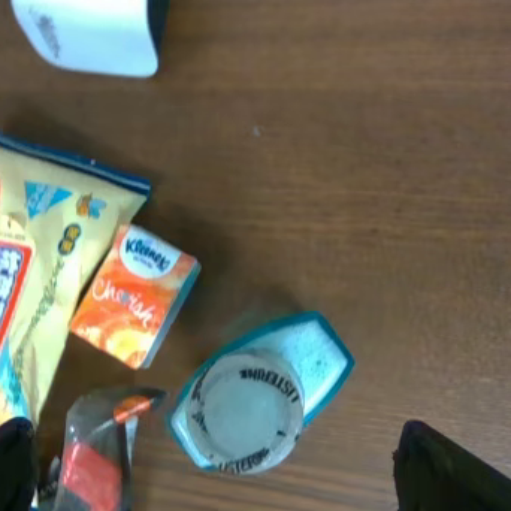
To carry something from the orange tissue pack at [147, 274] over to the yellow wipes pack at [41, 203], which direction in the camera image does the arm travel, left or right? left
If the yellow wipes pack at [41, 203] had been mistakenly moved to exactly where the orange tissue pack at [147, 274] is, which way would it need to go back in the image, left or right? left
